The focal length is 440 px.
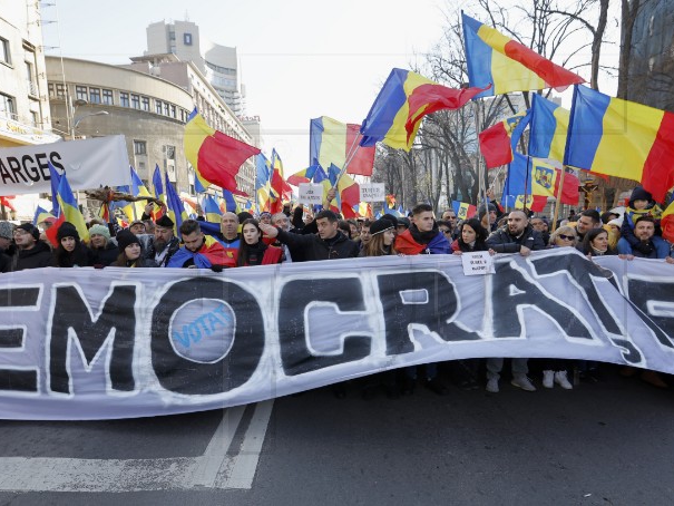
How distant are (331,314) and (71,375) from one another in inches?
80.3

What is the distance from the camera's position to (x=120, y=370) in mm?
3246

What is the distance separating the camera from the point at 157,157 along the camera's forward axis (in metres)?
52.2

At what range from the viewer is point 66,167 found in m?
6.26

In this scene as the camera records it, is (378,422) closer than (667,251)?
Yes

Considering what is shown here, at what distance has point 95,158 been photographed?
629cm

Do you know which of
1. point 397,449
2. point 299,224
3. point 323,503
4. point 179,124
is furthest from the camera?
point 179,124

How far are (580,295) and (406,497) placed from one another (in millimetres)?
2132

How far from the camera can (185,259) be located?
13.7ft

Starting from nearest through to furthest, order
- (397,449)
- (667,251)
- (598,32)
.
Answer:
1. (397,449)
2. (667,251)
3. (598,32)

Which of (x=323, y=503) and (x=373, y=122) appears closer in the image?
(x=323, y=503)

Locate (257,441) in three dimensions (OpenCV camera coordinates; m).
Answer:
(-0.56, 1.32, 3.06)

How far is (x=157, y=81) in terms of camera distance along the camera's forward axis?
2073 inches

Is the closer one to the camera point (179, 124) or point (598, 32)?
point (598, 32)

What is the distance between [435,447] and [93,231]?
15.4ft

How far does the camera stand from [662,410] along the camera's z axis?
139 inches

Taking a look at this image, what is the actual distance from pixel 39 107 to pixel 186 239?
3651 cm

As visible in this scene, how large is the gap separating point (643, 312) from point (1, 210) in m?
28.0

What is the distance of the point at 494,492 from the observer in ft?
8.39

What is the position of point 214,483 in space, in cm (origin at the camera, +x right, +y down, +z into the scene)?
(-74, 138, 262)

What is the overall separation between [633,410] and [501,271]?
56.9 inches

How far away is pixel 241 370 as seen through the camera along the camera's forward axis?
127 inches

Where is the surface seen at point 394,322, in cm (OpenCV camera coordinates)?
(44, 54, 343)
